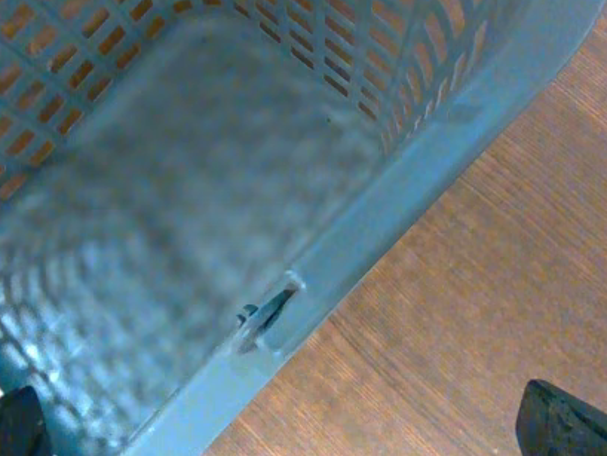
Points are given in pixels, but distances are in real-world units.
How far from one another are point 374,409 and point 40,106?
1.156 feet

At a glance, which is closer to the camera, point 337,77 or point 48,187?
point 337,77

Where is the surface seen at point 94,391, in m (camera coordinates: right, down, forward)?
(-0.172, 0.134, 0.385)

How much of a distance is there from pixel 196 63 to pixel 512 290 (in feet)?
1.062

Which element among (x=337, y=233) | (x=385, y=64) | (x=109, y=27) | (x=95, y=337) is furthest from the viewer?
(x=95, y=337)

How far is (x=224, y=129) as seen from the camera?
1.327 feet

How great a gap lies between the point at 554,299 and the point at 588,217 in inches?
2.80

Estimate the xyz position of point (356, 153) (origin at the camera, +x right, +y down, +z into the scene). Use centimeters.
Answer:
(4.2, -5.9, 38.9)

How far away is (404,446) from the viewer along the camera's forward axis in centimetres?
37.9

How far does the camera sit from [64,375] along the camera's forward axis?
389 mm

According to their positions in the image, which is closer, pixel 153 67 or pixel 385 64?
pixel 385 64

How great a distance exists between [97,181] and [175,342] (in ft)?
0.502

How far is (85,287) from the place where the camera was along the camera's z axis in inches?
15.60

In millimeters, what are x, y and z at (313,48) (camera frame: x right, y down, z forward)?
(7, -135, 365)

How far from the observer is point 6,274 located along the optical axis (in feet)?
1.328

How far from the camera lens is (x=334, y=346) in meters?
0.397

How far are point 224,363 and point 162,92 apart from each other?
333 mm

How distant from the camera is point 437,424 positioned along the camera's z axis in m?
0.379

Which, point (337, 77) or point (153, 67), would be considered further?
point (153, 67)

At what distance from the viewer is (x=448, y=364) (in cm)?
38.5

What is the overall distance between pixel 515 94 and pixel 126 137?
346 millimetres

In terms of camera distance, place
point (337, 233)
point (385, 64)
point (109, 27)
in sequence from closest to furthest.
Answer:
1. point (337, 233)
2. point (385, 64)
3. point (109, 27)

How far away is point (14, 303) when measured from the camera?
401 mm
